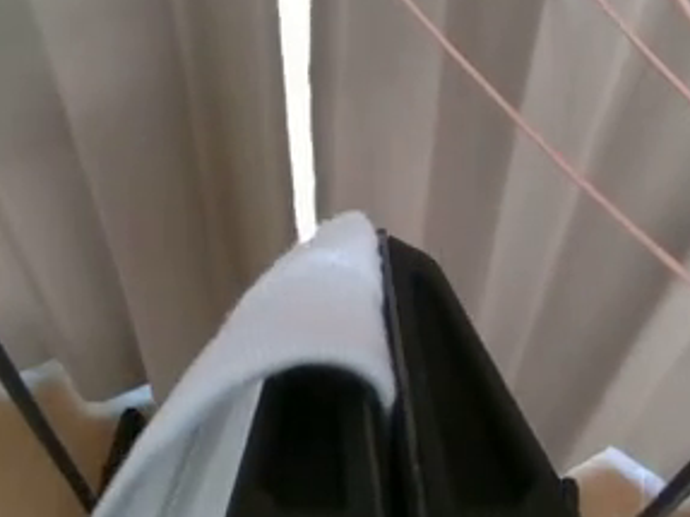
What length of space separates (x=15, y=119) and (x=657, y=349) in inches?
31.76

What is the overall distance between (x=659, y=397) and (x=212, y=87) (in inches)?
31.00

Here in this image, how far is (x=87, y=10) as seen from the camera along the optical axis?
0.681 m

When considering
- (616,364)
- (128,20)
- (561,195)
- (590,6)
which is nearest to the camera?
(590,6)

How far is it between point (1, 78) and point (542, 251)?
607mm

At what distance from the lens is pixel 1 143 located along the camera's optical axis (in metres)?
0.840

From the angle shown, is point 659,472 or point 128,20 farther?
point 659,472

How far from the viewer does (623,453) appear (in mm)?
1283

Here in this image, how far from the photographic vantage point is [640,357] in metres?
0.965

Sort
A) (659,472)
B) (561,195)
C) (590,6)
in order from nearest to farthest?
(590,6) < (561,195) < (659,472)

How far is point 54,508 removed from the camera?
4.286 feet

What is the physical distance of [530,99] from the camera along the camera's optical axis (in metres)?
0.672

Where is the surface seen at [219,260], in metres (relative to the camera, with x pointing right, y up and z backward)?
(-0.161, -0.004, -1.005)

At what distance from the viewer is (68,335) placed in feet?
3.818

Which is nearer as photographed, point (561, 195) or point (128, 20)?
point (128, 20)

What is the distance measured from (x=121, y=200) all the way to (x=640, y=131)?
1.761 feet

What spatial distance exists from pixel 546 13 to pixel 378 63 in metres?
0.152

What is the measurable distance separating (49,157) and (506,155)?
0.491 metres

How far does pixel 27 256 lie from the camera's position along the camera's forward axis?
1004mm

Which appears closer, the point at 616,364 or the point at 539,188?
the point at 539,188

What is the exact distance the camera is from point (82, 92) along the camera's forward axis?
73.9cm

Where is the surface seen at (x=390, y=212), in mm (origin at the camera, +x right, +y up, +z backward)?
(49, 48, -854)

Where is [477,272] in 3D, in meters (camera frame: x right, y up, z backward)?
(0.143, -0.017, -0.855)
